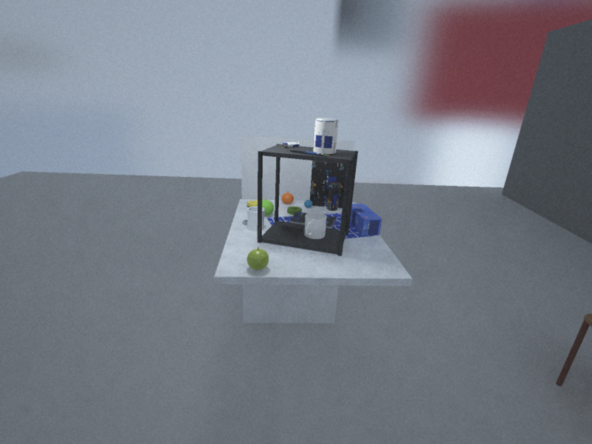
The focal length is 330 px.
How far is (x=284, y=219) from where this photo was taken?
4.602 ft

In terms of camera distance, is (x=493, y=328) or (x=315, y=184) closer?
(x=315, y=184)

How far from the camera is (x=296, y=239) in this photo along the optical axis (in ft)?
3.867

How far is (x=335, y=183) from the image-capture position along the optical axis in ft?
4.908

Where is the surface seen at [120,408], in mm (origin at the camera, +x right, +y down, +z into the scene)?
(-832, 888, 1545)

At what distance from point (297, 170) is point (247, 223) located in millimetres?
641

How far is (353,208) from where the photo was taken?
137.1 cm

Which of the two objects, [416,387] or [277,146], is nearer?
[277,146]

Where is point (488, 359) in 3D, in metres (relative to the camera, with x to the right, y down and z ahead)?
(1.162, 0.831, 1.967)

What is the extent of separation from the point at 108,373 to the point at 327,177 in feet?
5.080

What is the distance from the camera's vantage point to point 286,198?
157.2 cm

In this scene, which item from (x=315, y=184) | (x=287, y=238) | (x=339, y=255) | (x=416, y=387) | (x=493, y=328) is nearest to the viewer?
(x=339, y=255)

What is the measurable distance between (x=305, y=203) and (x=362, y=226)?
364 mm

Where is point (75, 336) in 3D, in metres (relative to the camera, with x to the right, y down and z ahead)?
(-1.339, 0.695, 1.977)

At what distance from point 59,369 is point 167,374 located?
1.896 ft

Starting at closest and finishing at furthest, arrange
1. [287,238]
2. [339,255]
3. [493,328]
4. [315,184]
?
[339,255]
[287,238]
[315,184]
[493,328]

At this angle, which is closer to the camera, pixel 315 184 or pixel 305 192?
pixel 315 184

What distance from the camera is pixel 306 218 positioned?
118.5cm

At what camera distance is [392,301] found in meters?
2.486

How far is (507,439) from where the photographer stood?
58.88 inches

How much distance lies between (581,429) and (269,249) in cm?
177.3

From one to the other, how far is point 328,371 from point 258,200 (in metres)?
1.195

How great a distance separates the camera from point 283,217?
142.8cm
